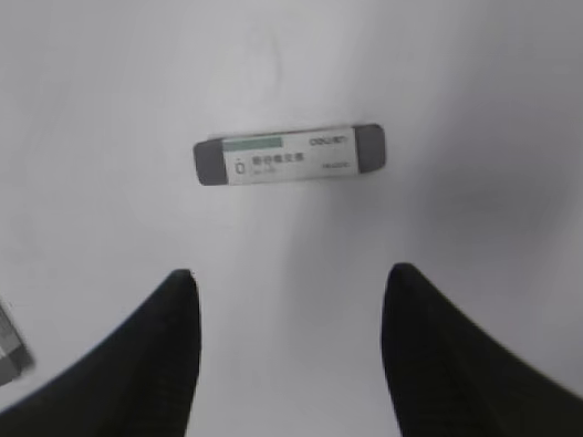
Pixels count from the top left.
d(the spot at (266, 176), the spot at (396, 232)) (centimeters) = 4.8
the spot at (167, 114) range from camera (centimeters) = 18.3
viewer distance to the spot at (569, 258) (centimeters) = 18.0
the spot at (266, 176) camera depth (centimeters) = 18.3
